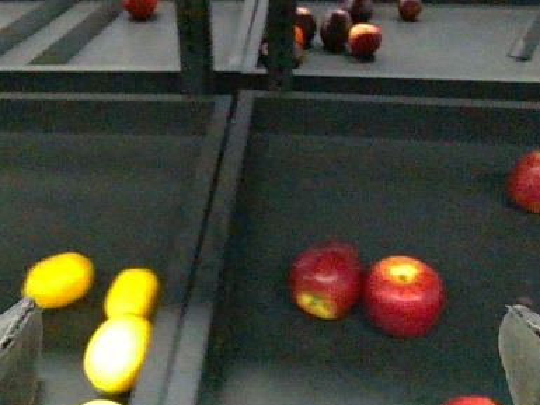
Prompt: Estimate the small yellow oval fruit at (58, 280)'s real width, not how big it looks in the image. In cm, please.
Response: 7.6 cm

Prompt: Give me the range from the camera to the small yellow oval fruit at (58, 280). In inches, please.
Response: 25.4 in

